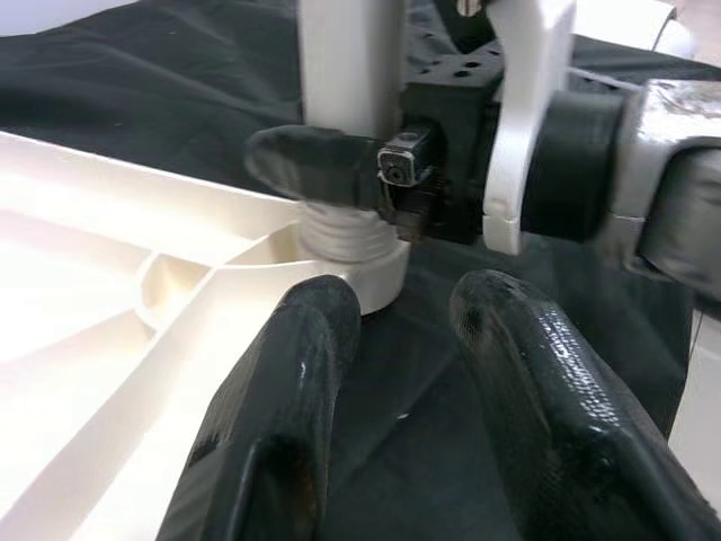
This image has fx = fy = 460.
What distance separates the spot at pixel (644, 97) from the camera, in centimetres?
Depth: 12.4 cm.
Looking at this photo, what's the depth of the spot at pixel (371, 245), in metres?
I'd say 0.196 m.
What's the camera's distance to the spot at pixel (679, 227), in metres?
Its depth is about 0.119 m.
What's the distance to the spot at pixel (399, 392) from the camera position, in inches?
Estimated at 7.6 in.
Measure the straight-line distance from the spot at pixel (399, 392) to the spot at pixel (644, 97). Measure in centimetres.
I get 13.6 cm.
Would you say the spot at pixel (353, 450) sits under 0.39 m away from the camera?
yep
